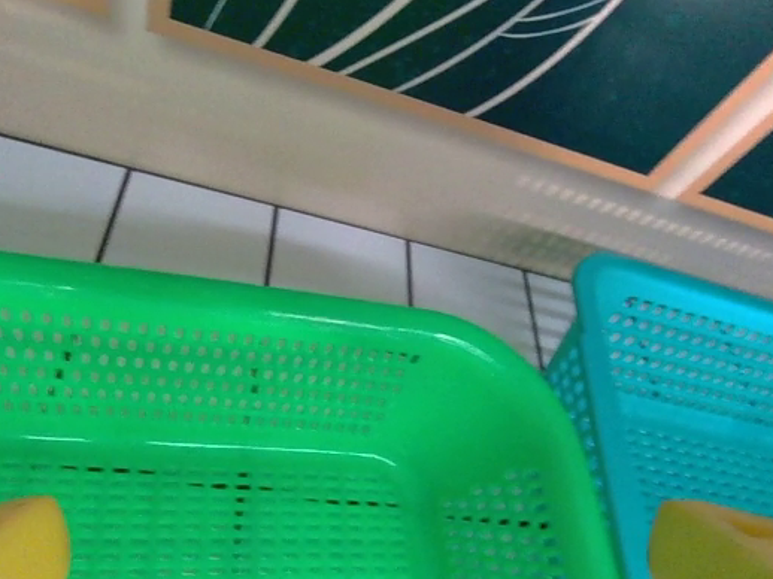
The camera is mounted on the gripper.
Which side edge of the image, left or right, would the blue basket at (690, 381) reach first if pushed sideways along the shortest route out?
Answer:
right
After a left-right mirror of this image, would the part of the blue basket at (690, 381) sit in the right or left half?
Answer:
left
